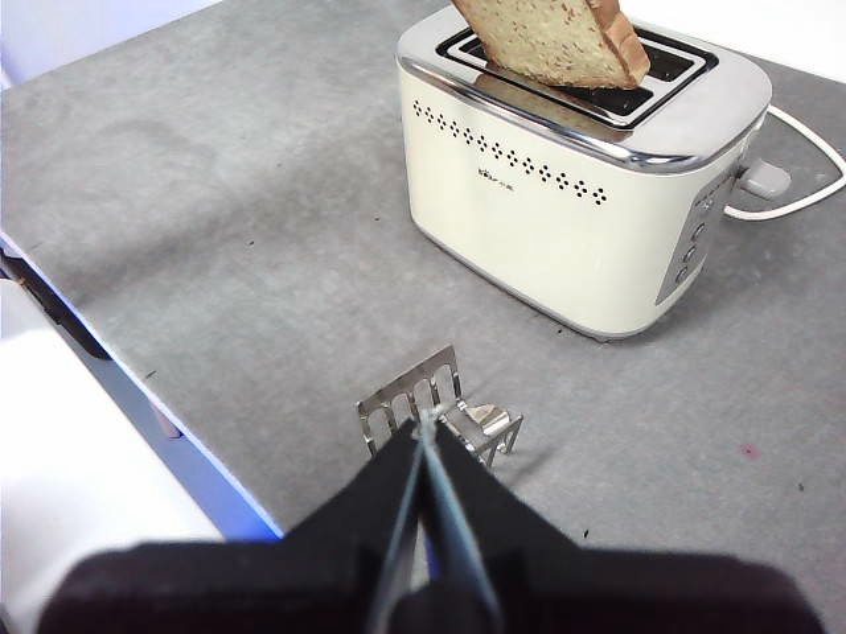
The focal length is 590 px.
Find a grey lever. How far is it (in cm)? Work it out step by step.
Location: (762, 178)
Edges: (743, 169), (785, 190)
Size in the image = √((785 - 743)² + (190 - 169)²) = 47 px
True size ≈ 2.9 cm
Depth = focal length × true size / size in the image = 590 × 2.9 / 47 = 36.4 cm
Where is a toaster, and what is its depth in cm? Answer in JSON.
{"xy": [583, 197], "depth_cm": 37.8}
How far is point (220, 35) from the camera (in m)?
0.84
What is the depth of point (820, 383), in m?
0.45
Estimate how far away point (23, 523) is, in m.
0.41
